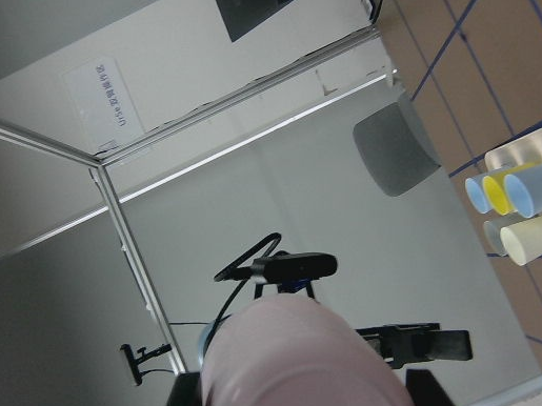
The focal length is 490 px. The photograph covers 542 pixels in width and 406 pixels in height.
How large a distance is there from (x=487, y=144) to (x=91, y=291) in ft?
6.92

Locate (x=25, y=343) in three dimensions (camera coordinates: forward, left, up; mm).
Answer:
(2526, 1283, -736)

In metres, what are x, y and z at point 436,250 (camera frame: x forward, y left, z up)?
(2.331, -0.793, -0.230)

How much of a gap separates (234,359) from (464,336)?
9.72 inches

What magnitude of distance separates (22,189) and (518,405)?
8.797 feet

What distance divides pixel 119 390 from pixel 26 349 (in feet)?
1.79

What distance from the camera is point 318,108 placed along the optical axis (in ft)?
8.04

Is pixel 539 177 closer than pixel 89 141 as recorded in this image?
Yes

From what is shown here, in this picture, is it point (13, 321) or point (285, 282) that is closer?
point (285, 282)

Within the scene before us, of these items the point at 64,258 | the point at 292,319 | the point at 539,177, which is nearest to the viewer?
the point at 292,319

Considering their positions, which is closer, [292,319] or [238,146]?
[292,319]

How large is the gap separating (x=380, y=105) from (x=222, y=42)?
0.87 metres

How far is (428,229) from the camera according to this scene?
2342 mm

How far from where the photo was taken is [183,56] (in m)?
2.54

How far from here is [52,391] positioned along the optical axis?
8.161ft

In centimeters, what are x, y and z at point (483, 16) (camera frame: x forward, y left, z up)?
(82.1, -35.6, 31.3)

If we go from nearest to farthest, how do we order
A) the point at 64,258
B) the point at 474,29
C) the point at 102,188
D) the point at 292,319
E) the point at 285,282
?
the point at 292,319
the point at 285,282
the point at 474,29
the point at 102,188
the point at 64,258

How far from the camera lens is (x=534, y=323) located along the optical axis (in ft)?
4.04

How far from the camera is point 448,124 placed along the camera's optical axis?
47.10 inches

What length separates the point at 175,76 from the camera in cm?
254.5

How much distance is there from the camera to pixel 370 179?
94.20 inches

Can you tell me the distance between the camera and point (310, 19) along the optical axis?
2.48m

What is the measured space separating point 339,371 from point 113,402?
2.63 m
